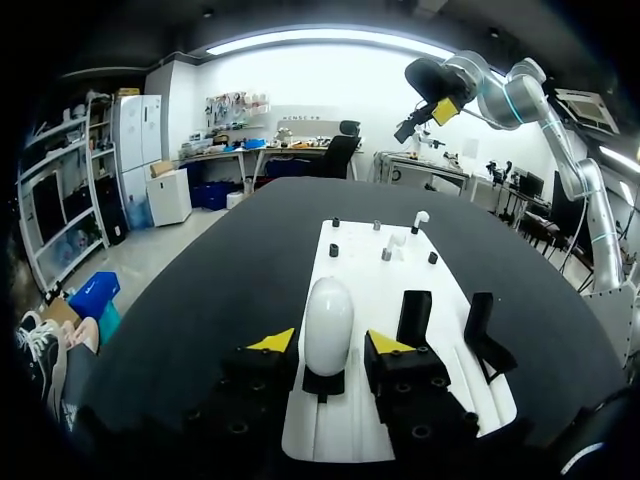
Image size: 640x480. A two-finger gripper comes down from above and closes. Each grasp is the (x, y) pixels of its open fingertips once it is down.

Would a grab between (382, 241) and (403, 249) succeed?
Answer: Yes

